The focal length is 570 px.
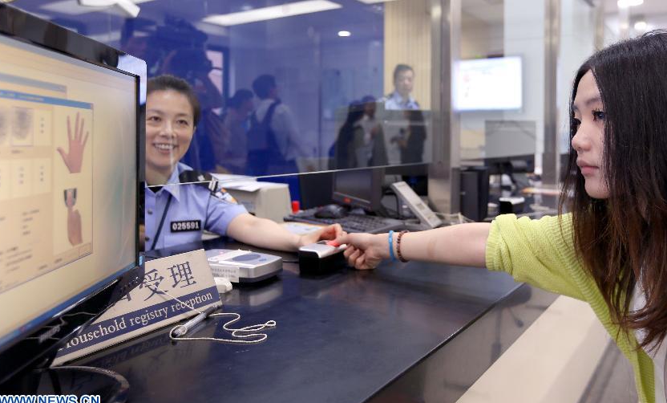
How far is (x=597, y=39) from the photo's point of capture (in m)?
5.50

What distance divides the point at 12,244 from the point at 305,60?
4.72 ft

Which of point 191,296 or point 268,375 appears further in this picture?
point 191,296

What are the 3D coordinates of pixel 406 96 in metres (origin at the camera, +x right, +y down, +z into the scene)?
(0.29, -0.41, 2.26)

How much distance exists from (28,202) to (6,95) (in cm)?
10

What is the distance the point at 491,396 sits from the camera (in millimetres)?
1169

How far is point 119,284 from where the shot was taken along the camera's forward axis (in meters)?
0.73

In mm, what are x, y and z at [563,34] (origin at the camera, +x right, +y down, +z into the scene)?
(1752, -1275, 4347)

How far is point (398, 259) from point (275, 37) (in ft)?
2.66

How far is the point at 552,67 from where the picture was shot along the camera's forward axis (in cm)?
397

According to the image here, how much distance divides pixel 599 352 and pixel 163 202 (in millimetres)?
1694

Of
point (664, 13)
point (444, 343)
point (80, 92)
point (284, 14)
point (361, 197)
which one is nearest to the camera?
point (80, 92)

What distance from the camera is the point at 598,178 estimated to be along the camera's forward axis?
0.94 metres

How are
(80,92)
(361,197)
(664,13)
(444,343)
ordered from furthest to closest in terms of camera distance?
(664,13) → (361,197) → (444,343) → (80,92)

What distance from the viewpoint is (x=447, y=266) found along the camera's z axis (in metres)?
1.36

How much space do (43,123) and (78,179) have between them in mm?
88

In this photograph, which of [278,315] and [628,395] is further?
[628,395]

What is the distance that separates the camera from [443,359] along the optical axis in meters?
0.85

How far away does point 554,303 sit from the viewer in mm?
1644

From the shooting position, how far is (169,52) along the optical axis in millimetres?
1417

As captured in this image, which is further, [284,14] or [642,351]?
[284,14]

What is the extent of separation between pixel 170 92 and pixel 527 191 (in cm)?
261

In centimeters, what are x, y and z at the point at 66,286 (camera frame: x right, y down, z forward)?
(-28, 9, 61)
